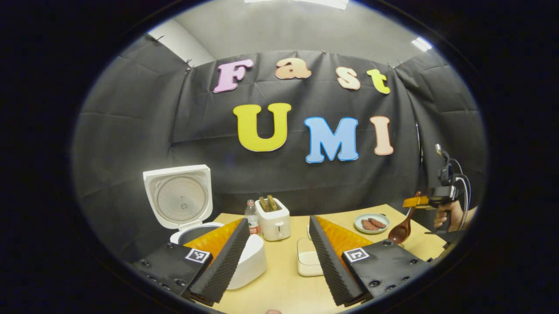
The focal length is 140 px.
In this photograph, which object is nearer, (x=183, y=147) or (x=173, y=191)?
(x=173, y=191)

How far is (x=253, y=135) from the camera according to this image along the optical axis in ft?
2.73

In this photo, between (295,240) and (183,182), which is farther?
(295,240)

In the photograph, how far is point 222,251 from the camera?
76mm

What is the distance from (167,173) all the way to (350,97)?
1.12 metres

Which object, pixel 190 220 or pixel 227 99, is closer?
pixel 190 220

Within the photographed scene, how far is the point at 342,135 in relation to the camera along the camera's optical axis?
32.41 inches

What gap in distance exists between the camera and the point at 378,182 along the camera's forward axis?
2.773ft

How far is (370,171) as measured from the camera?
0.84 meters

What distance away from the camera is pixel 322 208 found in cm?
87.1

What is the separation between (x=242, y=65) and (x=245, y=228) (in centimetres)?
115.6

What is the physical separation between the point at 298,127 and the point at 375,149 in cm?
58.3

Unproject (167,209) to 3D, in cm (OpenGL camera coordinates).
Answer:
(-39.6, -20.1, -34.5)

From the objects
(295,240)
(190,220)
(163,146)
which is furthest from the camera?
(163,146)

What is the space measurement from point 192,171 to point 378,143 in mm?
1098

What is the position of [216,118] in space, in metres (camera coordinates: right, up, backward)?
(-0.413, 0.309, -0.824)

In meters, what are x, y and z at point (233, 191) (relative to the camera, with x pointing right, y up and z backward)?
(-0.298, -0.238, -0.862)

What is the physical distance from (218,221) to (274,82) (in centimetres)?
114.5

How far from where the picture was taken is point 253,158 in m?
0.85

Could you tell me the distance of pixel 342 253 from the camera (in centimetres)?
6.8

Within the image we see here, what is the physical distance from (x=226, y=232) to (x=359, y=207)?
3.463 feet

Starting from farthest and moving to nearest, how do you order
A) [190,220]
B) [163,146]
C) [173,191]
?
[163,146]
[190,220]
[173,191]

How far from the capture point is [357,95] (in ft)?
2.62
